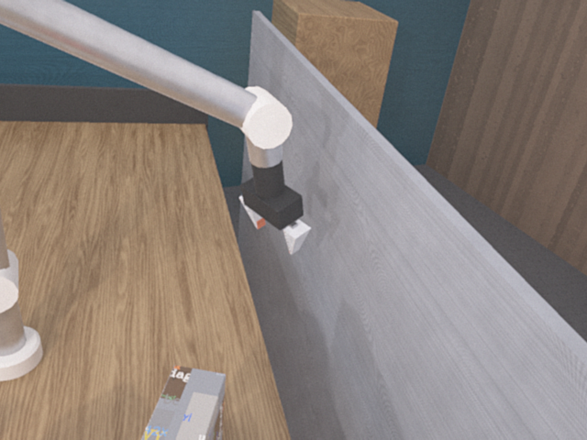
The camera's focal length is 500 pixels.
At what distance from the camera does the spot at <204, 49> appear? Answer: approximately 2.59 m
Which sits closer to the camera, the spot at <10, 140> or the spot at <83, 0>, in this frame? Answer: the spot at <10, 140>
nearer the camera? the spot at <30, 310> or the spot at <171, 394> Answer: the spot at <171, 394>
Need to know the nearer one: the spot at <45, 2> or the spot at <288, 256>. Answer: the spot at <45, 2>
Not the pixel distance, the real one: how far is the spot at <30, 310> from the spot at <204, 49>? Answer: approximately 2.00 m
